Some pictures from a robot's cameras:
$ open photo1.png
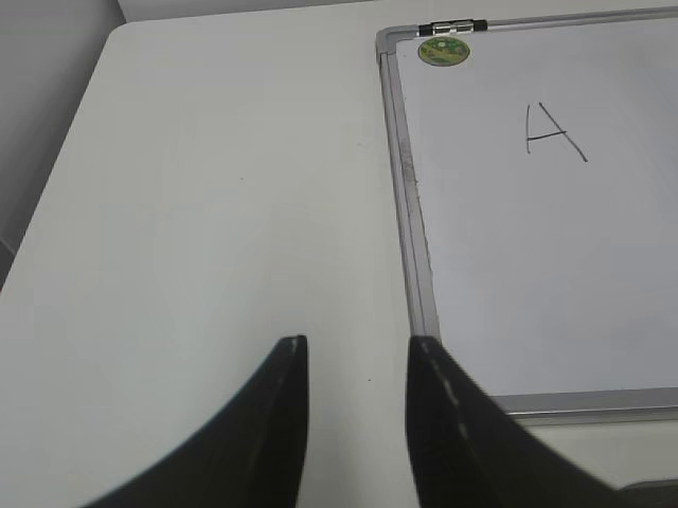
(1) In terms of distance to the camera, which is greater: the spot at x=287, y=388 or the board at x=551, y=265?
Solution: the board at x=551, y=265
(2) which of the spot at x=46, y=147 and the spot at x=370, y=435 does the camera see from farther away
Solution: the spot at x=46, y=147
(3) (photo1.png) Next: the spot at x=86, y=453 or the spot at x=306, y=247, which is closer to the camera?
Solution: the spot at x=86, y=453
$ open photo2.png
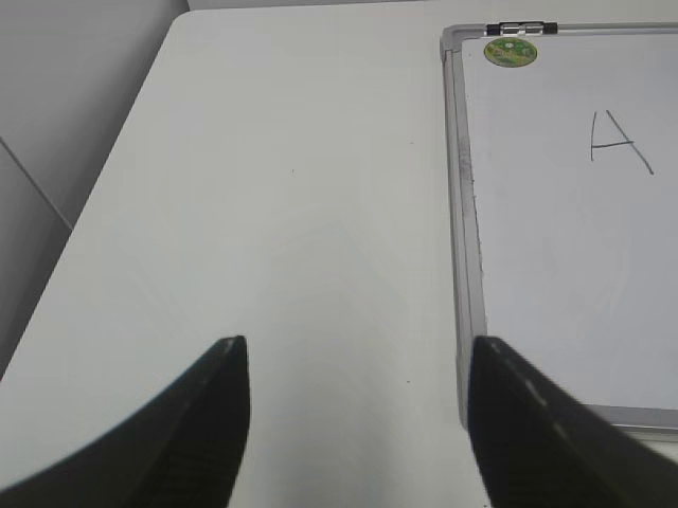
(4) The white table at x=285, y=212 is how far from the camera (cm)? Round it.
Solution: roughly 44cm
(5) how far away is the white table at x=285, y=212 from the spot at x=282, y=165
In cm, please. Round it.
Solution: roughly 6cm
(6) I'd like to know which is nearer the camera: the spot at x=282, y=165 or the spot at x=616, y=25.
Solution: the spot at x=282, y=165
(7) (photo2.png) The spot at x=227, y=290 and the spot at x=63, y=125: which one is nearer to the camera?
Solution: the spot at x=227, y=290
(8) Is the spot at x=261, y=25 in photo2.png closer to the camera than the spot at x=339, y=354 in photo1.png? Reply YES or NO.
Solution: NO
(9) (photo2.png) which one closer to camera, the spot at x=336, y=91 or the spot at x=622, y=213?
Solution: the spot at x=622, y=213
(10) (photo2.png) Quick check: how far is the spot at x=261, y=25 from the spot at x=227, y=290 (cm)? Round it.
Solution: roughly 37cm
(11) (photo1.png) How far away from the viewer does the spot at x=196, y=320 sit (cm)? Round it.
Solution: roughly 38cm
